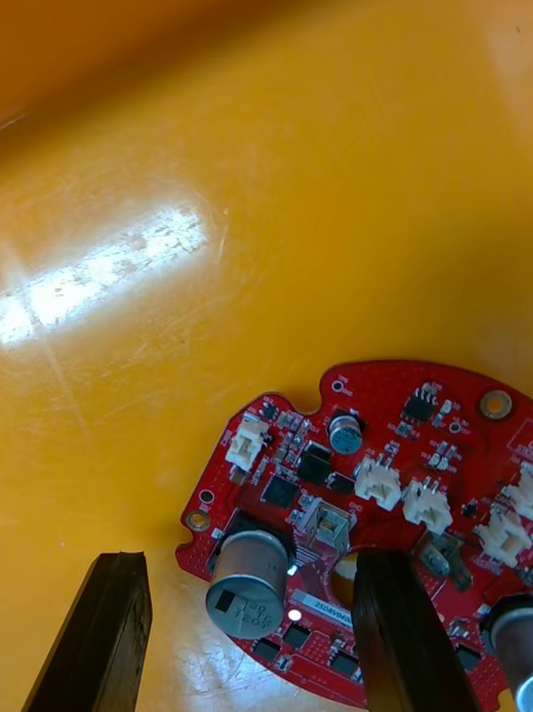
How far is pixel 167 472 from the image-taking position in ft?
0.37

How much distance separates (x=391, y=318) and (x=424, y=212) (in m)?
0.03

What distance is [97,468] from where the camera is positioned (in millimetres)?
114

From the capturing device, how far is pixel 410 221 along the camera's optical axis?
10.3 cm

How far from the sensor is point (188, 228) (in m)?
0.10

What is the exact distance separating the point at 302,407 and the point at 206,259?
4.1 centimetres

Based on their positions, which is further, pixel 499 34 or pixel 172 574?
pixel 172 574

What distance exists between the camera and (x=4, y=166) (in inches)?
4.10

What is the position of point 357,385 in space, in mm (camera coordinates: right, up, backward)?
(21, -7, -108)

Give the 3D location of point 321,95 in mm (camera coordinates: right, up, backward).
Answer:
(12, 57, -100)

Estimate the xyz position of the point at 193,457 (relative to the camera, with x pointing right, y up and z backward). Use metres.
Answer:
(-0.018, -0.025, -0.113)

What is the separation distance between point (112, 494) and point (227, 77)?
0.10 m

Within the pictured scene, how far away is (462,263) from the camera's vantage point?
0.10 m

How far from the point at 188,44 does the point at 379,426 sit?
9.5 cm

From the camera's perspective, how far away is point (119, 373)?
0.363 feet

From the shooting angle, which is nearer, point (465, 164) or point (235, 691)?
point (465, 164)

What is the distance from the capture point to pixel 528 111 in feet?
0.33

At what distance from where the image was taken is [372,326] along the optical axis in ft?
0.35

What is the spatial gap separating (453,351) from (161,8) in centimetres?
9.7
